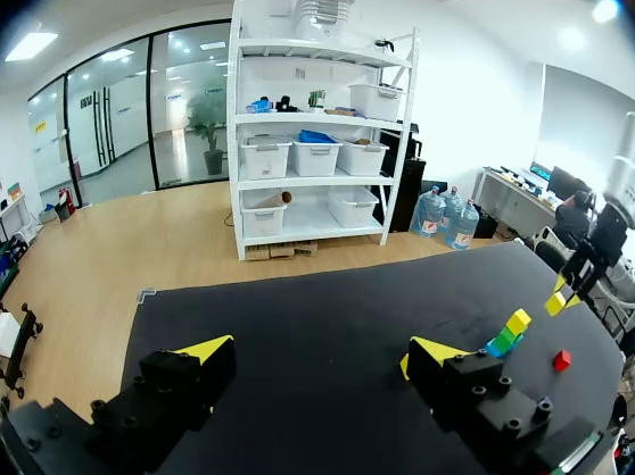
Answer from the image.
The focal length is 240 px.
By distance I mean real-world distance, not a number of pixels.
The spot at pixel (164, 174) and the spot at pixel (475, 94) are 386.9 centimetres apart.
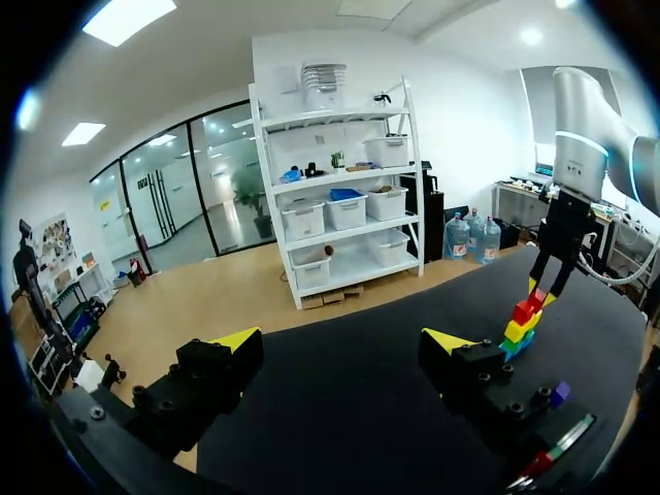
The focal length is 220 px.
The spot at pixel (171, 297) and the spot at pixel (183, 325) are 73.5 centimetres apart.
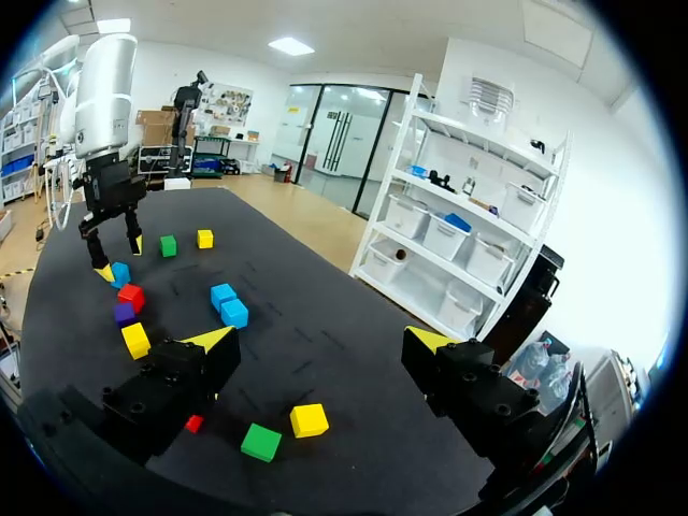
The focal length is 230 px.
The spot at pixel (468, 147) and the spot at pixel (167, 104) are 429.8 centimetres apart.
